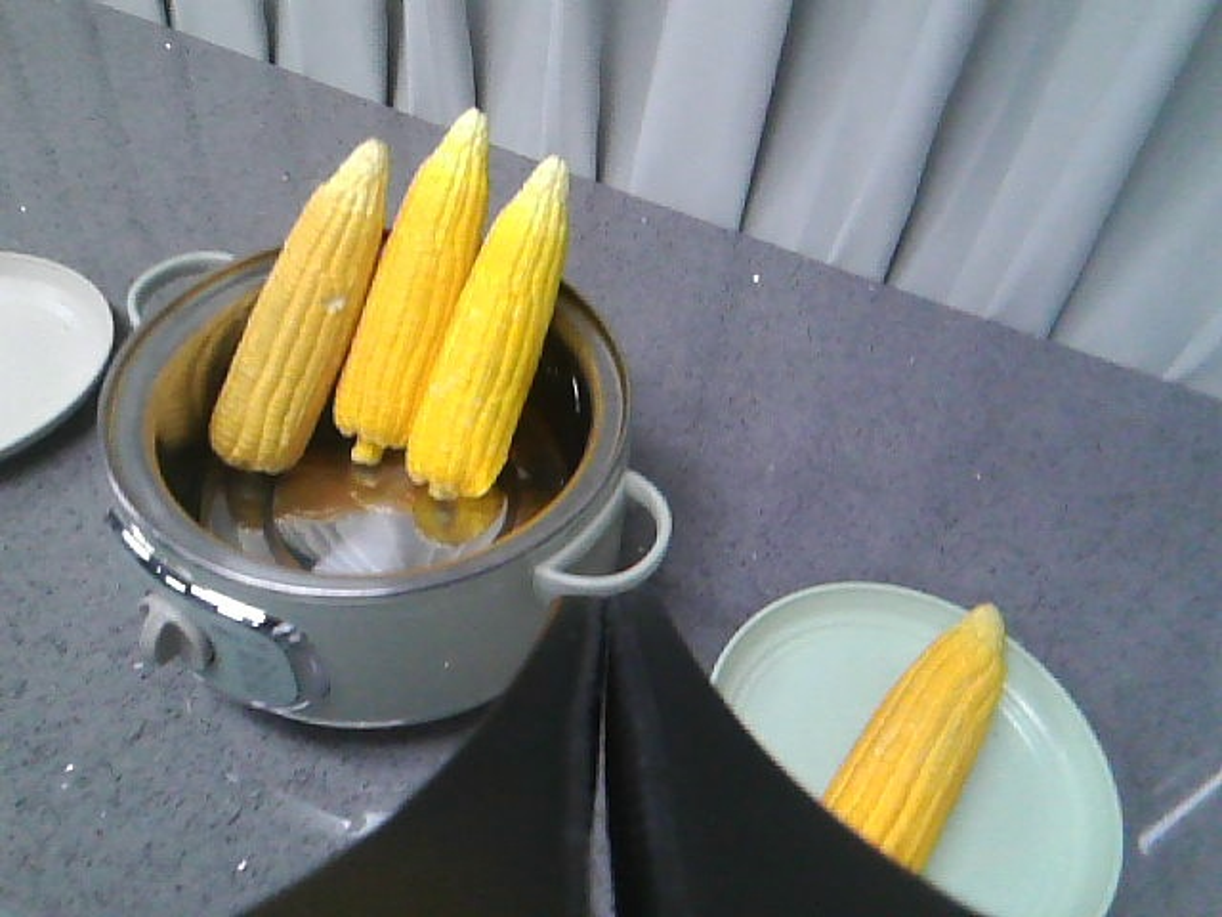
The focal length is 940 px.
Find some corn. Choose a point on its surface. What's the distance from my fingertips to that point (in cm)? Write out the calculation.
Where the fingertips would meet: pixel (608, 665), depth ≈ 12.0 cm
Corn: pixel (308, 306), depth ≈ 46.5 cm
Ahead = object depth − fingertip depth = 46.5 − 12.0 = 34.5 cm
Right of the fingertips ≈ -14.7 cm
Down from the fingertips ≈ -9.1 cm
Total distance = √(ahead² + right² + down²) = √(34.5² + (-14.7)² + (-9.1)²) = 38.6 cm
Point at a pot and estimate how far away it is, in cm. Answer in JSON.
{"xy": [413, 639], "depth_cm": 38.6}
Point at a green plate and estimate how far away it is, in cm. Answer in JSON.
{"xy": [1033, 841], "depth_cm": 44.9}
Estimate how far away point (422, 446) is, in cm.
47.3
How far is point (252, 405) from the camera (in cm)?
46.9
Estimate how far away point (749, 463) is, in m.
0.609
